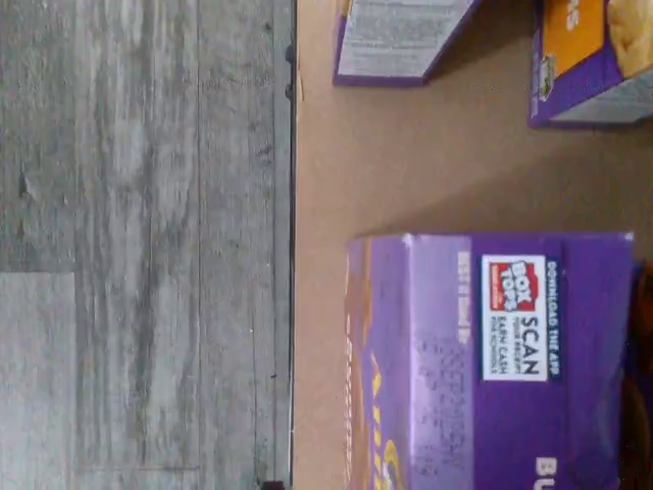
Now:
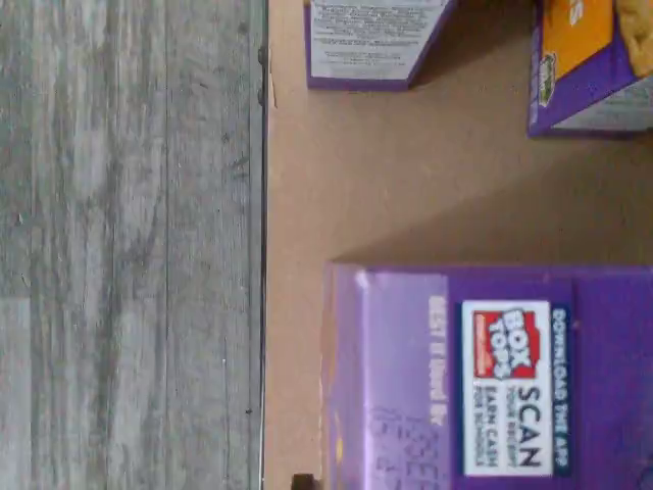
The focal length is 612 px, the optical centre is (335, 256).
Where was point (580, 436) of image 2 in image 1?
[567, 353]
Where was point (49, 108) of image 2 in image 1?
[91, 99]
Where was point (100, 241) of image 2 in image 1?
[138, 221]
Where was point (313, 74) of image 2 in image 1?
[340, 72]
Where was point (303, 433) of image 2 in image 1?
[327, 391]
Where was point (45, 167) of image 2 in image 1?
[88, 154]
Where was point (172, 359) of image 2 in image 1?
[205, 329]
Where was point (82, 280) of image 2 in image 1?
[122, 256]
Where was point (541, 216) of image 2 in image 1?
[540, 199]
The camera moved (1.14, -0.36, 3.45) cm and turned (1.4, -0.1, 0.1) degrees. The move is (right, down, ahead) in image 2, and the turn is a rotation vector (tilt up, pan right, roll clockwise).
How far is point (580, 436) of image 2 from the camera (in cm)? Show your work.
Same point in image 1: (567, 353)
Lens distortion: small
Without the rotation = (567, 353) rotated by (-1.4, 0.1, -0.1) degrees = (569, 368)
Disparity in y = 368 − 436 = -68 px
Pixels from centre = 368 − 256 = 112 px
Depth = (focal length × move down − pixels from centre × move ahead) / disparity = (612 × (-0.36) − 112 × 3.45) / (-68) = (-220.32 − 386.4) / (-68) = -606.72 / (-68) = 8.9 cm
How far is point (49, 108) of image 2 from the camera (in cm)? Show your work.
Same point in image 1: (91, 99)
Lens distortion: small
Without the rotation = (91, 99) rotated by (-1.4, 0.1, -0.1) degrees = (93, 115)
Disparity in x = 93 − 49 = 44 px
Pixels from centre = 93 − 335 = -242 px
Depth = (focal length × move right − pixels from centre × move ahead) / disparity = (612 × 1.14 − (-242) × 3.45) / 44 = (697.68 − (-834.9)) / 44 = 1532.58 / 44 = 34.8 cm
